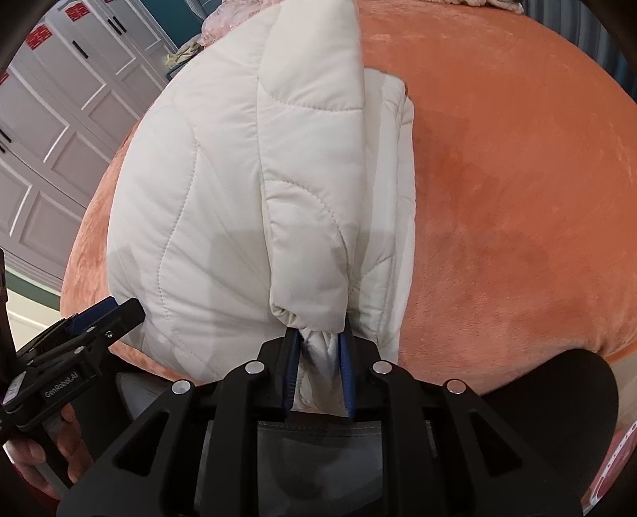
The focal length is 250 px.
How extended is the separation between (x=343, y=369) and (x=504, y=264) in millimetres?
126

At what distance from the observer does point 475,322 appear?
0.400 ft

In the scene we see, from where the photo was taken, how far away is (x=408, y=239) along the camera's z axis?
13.4 cm

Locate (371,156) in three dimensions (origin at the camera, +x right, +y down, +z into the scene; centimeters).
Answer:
(2.8, -5.5, 12.1)

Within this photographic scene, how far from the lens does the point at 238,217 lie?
4.38 inches

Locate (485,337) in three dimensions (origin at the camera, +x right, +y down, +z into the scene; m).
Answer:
(0.099, 0.047, 0.116)

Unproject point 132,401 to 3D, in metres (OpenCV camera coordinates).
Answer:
(-0.258, 0.199, 0.221)

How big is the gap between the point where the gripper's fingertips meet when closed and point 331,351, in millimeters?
26

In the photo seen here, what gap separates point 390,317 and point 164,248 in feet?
0.44

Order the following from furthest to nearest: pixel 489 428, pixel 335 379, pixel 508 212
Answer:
pixel 508 212, pixel 335 379, pixel 489 428

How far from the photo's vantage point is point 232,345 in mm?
121

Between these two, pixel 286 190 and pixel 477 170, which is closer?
pixel 286 190

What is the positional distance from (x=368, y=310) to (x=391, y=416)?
65 millimetres

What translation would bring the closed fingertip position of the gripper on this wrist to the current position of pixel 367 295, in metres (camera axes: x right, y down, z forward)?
(0.023, -0.019, -0.012)

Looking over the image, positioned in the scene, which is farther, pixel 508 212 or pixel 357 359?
pixel 508 212

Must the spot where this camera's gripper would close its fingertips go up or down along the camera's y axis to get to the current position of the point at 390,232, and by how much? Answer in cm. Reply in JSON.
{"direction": "up", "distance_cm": 4.9}

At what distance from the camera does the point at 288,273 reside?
10.2 centimetres

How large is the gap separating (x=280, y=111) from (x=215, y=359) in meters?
0.14

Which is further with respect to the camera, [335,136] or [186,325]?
[186,325]

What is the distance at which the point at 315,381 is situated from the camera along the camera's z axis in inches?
4.26

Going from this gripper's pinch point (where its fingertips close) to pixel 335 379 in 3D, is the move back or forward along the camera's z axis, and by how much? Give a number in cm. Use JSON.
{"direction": "back", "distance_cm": 2.3}

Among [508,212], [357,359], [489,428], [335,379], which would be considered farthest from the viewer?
[508,212]

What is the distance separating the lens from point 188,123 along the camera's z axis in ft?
0.40

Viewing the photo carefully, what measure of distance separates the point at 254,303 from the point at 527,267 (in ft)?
0.56

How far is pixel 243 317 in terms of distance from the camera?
0.12m

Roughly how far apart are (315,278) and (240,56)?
0.505 ft

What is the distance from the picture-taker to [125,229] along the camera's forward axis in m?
0.14
